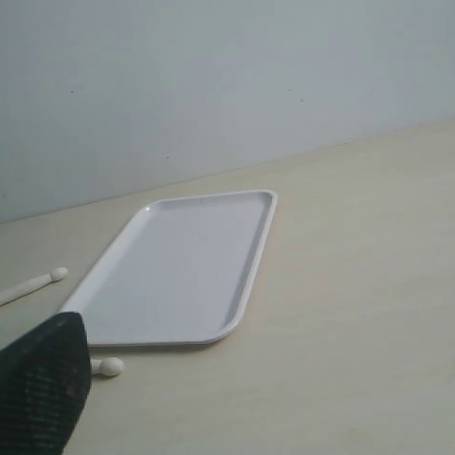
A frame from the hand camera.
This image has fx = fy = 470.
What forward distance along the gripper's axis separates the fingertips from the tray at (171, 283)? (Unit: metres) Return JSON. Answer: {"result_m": 0.329}
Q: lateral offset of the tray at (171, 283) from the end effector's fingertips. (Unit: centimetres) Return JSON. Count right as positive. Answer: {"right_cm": -9.6}
